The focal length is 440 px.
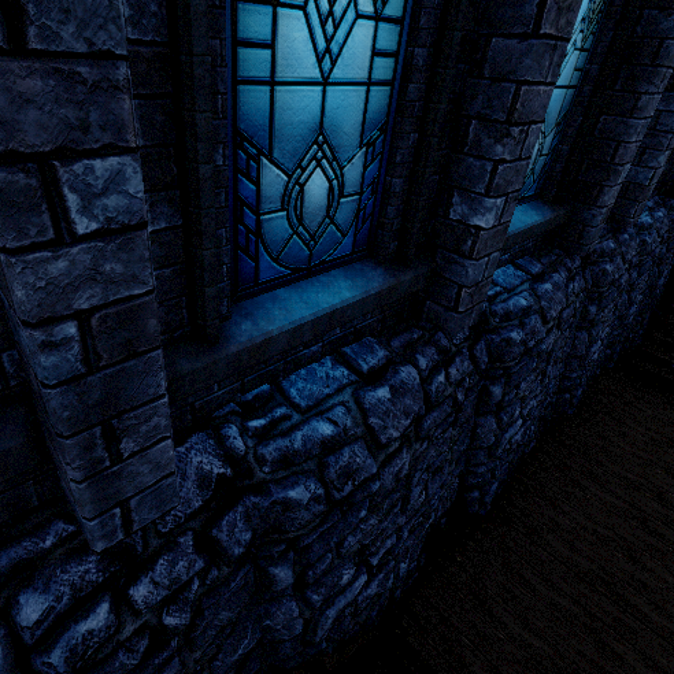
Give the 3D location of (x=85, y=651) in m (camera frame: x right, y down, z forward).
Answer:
(-1.18, 1.46, 2.02)

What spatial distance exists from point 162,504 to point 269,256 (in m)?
1.43

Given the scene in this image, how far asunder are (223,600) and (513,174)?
3438 millimetres

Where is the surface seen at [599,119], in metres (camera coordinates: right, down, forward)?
(2.94, -2.47, 5.14)

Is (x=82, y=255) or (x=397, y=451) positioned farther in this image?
(x=397, y=451)

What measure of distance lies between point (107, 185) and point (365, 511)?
115 inches

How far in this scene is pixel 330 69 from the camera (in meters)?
2.25

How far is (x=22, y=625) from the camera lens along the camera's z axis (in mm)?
1829

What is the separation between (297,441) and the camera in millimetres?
2849

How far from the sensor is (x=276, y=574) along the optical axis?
2977mm

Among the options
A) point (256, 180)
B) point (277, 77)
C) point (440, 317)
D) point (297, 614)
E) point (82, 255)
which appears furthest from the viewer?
point (440, 317)

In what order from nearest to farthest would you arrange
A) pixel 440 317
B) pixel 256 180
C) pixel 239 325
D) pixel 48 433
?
1. pixel 48 433
2. pixel 256 180
3. pixel 239 325
4. pixel 440 317

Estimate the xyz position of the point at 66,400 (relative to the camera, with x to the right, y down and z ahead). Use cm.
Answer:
(-95, 22, 146)

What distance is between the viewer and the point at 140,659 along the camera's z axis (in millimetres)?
2267

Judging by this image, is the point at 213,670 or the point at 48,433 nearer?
the point at 48,433

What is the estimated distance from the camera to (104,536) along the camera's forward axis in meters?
1.91

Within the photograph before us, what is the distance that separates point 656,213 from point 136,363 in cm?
976

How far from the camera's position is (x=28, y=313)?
124cm

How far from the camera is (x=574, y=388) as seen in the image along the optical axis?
7599mm

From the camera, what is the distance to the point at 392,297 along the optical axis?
3.34 m

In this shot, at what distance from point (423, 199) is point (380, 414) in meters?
1.58

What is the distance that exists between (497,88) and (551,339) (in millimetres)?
3474

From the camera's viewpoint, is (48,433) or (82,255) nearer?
(82,255)
